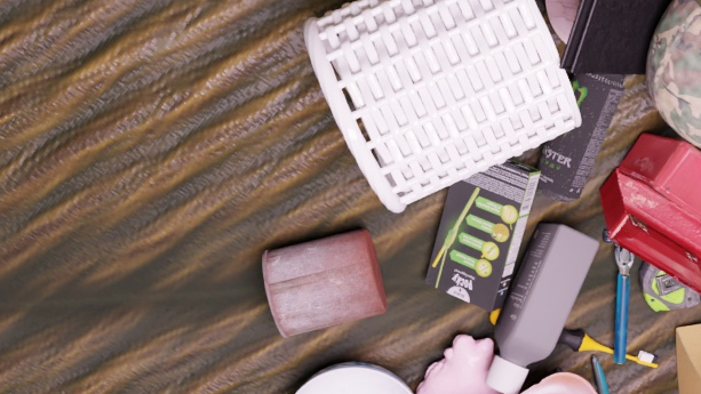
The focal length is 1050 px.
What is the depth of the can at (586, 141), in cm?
103.0
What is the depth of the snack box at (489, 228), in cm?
104.8
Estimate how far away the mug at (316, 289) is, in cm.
105.3
